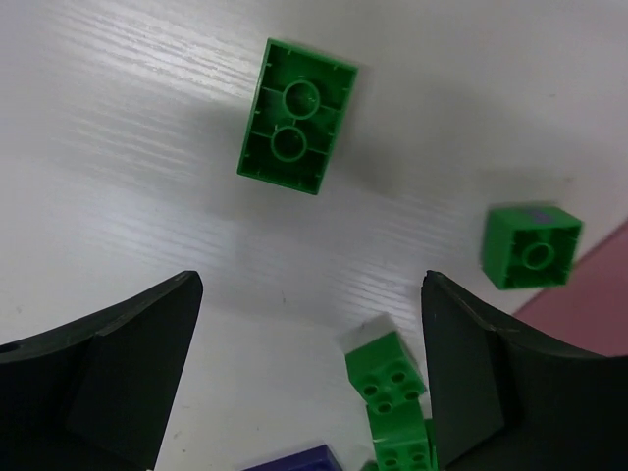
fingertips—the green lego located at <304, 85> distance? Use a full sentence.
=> Distance from the claw tips to the green lego located at <304, 85> is estimated at 73 mm.
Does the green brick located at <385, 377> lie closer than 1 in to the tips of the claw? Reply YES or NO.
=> NO
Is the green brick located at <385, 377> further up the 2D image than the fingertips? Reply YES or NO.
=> NO.
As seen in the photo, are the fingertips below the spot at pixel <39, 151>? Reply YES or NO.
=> YES.
